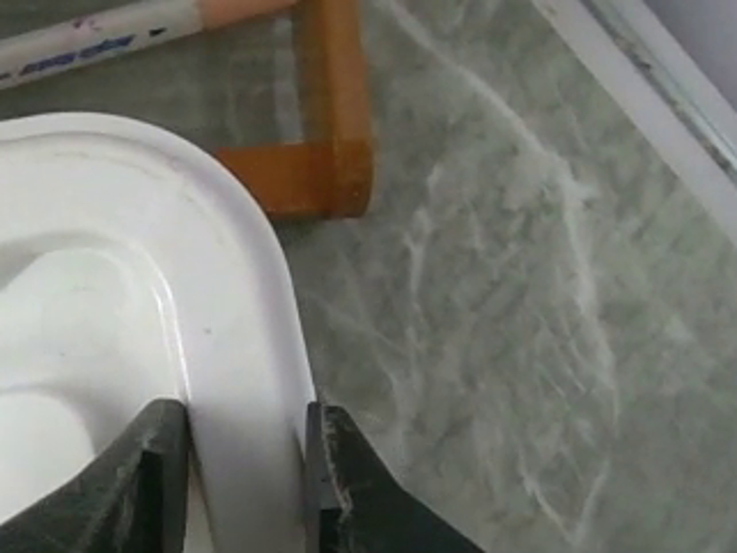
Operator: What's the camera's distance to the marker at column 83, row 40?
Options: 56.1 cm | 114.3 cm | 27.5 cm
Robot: 27.5 cm
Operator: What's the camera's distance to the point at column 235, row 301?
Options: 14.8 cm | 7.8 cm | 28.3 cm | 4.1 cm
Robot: 14.8 cm
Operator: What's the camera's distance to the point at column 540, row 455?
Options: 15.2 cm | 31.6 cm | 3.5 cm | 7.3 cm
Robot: 31.6 cm
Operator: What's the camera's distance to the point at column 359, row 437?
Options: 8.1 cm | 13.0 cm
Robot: 13.0 cm
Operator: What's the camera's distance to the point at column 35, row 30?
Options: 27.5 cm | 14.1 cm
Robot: 27.5 cm
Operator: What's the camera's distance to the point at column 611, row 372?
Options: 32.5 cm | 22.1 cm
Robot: 32.5 cm
